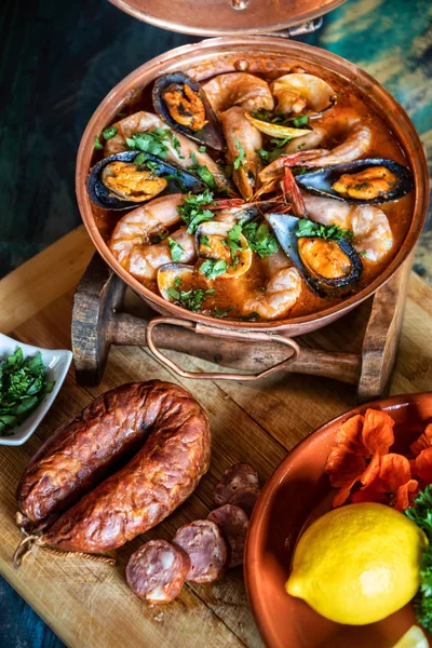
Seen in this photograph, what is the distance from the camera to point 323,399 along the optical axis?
2818 mm

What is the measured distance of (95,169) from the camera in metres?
2.65

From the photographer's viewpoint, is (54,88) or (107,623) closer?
(107,623)

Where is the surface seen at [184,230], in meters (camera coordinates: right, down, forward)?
(-0.10, -0.30, 2.56)

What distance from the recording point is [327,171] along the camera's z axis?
264 cm

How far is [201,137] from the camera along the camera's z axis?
2791mm

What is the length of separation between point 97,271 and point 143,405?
503mm

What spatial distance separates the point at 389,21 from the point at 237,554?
266 centimetres

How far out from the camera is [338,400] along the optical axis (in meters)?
2.82

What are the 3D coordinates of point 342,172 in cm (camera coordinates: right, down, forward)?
(42, -50, 264)

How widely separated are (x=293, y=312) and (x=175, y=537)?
774 mm

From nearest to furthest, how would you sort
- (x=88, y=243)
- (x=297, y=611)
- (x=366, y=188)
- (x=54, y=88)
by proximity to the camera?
(x=297, y=611), (x=366, y=188), (x=88, y=243), (x=54, y=88)

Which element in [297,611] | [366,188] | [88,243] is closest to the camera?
[297,611]

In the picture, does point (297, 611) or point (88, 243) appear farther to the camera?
point (88, 243)

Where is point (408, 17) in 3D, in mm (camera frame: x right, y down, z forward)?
(914, -1451, 3812)

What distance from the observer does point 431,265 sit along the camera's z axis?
3.24 m

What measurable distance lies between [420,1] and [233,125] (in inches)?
65.9

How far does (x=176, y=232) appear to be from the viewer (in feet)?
8.43

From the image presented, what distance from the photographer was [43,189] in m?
3.73

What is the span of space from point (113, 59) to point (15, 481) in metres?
2.21

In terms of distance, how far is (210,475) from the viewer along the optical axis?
2.68 m

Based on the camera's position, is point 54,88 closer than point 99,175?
No

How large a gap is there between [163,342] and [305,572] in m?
1.04
